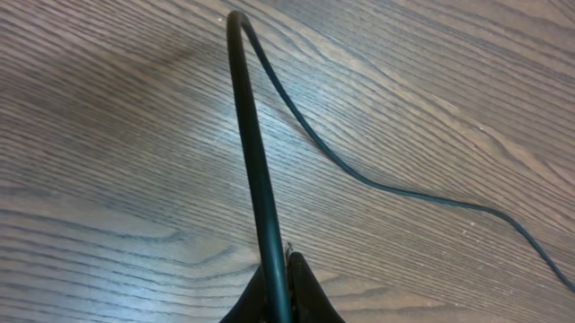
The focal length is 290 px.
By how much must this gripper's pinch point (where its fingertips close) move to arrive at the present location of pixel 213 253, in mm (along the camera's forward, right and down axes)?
(113, -53, 32)

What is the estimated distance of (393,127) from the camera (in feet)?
0.761

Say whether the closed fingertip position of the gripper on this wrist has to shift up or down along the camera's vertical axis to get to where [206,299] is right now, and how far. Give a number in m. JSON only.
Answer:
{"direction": "down", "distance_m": 0.066}

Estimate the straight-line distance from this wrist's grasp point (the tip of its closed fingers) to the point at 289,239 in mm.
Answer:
129

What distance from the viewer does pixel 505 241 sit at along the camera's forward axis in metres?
0.283

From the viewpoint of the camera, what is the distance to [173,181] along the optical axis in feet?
0.637

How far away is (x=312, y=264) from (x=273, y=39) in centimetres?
17.0

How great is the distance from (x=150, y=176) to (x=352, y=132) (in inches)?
5.76

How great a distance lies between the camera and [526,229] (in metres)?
0.288

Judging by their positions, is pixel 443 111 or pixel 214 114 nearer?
pixel 214 114

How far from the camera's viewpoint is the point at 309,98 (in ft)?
0.689

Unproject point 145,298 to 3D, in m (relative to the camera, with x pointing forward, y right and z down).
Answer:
(0.200, -0.099, 0.095)

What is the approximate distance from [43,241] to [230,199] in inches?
4.58

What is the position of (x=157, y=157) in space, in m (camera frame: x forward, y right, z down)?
(0.189, -0.085, -0.003)

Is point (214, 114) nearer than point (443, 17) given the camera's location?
Yes

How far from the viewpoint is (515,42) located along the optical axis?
0.251 m

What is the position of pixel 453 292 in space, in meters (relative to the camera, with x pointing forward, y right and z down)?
(0.274, 0.156, 0.123)

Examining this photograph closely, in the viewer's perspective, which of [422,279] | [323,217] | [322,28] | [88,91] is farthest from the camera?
[422,279]

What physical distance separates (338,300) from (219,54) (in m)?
0.211

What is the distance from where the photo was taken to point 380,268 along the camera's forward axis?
0.248 m

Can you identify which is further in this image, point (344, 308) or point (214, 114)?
point (344, 308)

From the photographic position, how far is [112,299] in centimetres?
19.5

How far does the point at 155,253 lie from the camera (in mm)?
198

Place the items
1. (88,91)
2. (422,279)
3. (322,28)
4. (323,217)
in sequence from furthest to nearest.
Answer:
1. (422,279)
2. (323,217)
3. (322,28)
4. (88,91)

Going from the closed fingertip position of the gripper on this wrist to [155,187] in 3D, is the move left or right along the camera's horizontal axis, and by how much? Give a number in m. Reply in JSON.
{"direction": "left", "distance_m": 0.086}

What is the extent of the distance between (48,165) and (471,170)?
0.319 m

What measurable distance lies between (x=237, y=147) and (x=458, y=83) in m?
0.190
